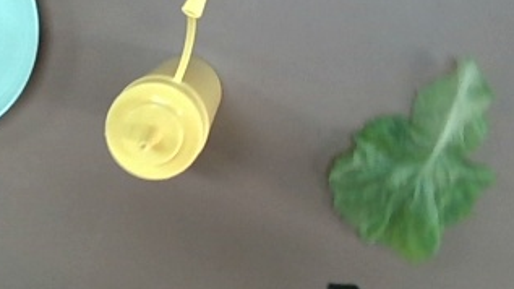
Prompt: Find the depth of the lettuce leaf. Answer in cm. Just the number.
Response: 51.0

Prompt: To pick up the lettuce leaf, how wide is it across (cm)? Just the number.
Response: 10.6

Prompt: How long is the lettuce leaf, as best you can tell (cm)? Just the number.
Response: 16.2

